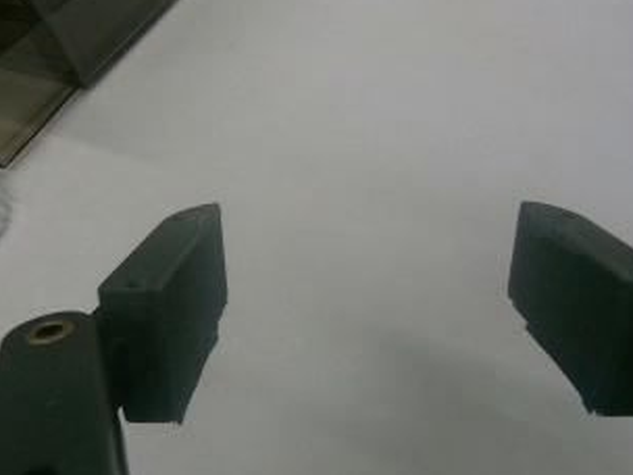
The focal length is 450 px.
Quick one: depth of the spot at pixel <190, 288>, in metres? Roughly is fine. approx. 0.08 metres
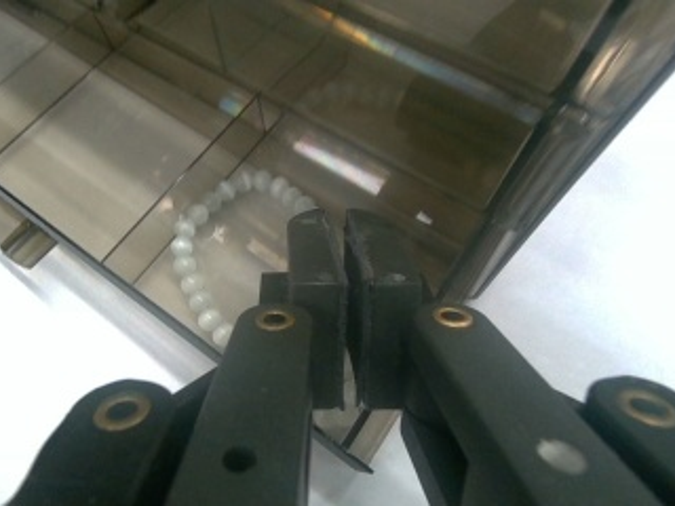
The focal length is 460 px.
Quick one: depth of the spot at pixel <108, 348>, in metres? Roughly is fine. approx. 0.12 metres
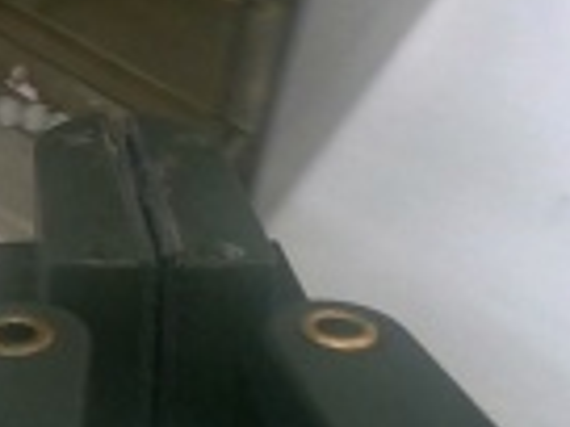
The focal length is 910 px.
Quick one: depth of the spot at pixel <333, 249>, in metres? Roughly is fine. approx. 0.18 metres
